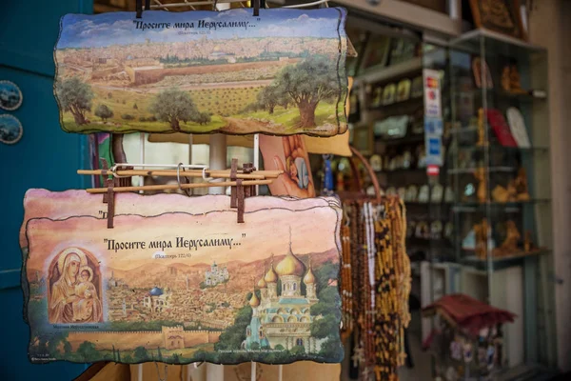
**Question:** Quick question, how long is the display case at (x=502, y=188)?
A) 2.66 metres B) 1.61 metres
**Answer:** B)

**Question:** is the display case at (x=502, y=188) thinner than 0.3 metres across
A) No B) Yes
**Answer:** A)

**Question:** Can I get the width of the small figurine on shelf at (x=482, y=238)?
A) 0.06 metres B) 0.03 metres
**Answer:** A)

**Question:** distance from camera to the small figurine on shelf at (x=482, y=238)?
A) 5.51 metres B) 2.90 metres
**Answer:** B)

